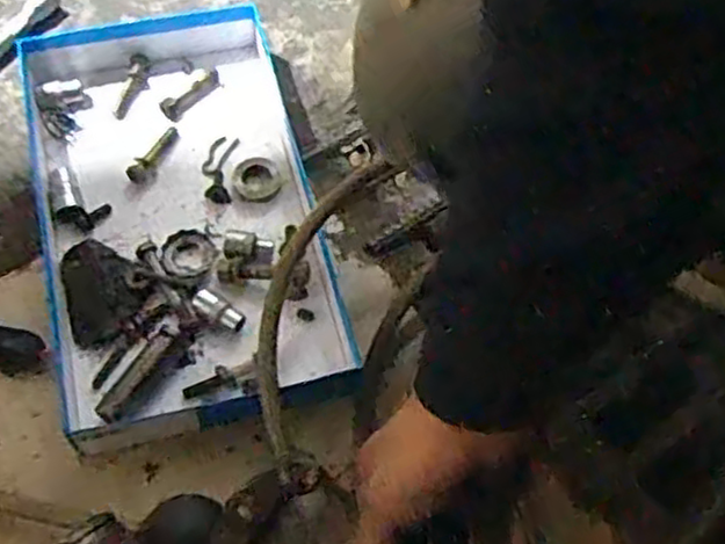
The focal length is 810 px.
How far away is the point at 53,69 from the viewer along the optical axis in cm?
71.4

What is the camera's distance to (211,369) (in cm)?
59.2

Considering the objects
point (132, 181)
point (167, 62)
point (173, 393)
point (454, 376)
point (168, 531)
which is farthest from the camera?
point (167, 62)

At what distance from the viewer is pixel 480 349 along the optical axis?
16.06 inches

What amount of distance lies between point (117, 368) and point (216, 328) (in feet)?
0.25

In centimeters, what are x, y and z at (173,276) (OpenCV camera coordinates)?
(-14.7, 0.4, 63.0)

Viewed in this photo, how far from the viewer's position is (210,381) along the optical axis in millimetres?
590

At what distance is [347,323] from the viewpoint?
0.60 m

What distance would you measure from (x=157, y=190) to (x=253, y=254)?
0.10 meters

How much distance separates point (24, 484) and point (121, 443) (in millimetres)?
68

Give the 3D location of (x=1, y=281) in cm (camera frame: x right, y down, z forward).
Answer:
(-27.9, 0.7, 62.2)

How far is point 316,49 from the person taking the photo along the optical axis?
0.78 m

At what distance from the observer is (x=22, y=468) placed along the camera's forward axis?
0.56m

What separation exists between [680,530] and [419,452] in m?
0.20

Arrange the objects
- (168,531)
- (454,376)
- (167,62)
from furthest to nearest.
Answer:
(167,62)
(168,531)
(454,376)

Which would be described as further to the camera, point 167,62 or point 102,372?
point 167,62

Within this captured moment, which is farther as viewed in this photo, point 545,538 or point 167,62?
point 167,62

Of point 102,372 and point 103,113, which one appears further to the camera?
point 103,113

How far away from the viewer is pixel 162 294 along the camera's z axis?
24.47 inches

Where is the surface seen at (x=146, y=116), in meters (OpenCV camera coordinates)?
(-0.189, -0.136, 0.707)

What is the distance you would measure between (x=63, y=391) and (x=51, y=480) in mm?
64

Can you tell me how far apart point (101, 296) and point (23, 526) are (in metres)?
0.17

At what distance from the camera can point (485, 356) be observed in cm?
40.8
